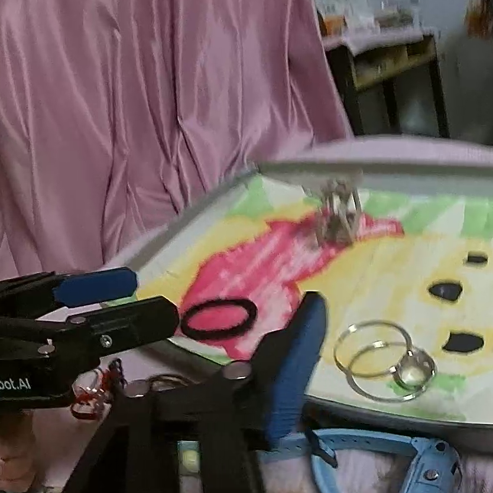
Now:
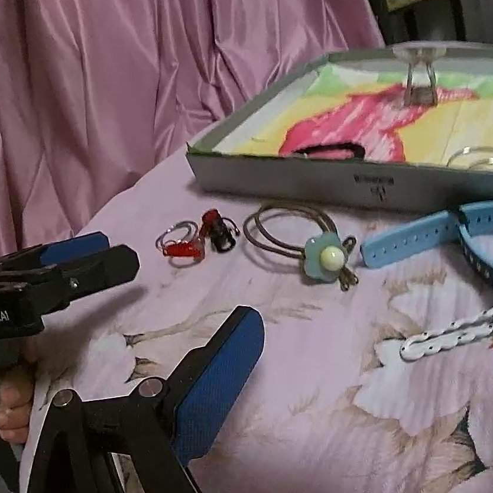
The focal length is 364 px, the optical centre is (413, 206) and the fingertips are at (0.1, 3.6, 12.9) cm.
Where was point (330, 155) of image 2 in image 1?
[224, 315]
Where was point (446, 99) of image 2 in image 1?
[367, 234]
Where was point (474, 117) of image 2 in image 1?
[388, 267]
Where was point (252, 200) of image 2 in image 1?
[154, 358]
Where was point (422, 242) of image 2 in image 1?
[284, 453]
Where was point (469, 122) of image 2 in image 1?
[381, 275]
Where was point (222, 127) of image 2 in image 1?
[148, 249]
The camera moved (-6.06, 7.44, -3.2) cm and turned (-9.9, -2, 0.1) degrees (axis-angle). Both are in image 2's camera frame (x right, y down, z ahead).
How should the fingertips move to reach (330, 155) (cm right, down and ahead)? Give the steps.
Match in image 1: (224, 315)
Lens distortion: too large to triangulate
Depth ≈ 27.1 cm
Right of the camera ≈ -6.4 cm
Down from the camera ≈ -3.9 cm
Offset = (right, down, depth) − fingertips = (-6.4, -3.9, 27.1) − (0.1, 3.6, 12.9) = (-6.5, -7.5, 14.2) cm
Would the fingertips close on that exact spot? no
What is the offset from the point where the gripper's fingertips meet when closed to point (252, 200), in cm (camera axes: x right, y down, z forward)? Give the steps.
Match in image 1: (154, 358)
Lens distortion: too large to triangulate
Depth ≈ 23.9 cm
Right of the camera ≈ -11.4 cm
Down from the camera ≈ -0.4 cm
Offset = (right, down, depth) − fingertips = (-11.4, -0.4, 23.9) − (0.1, 3.6, 12.9) = (-11.5, -4.0, 11.0) cm
Would the fingertips close on that exact spot? no
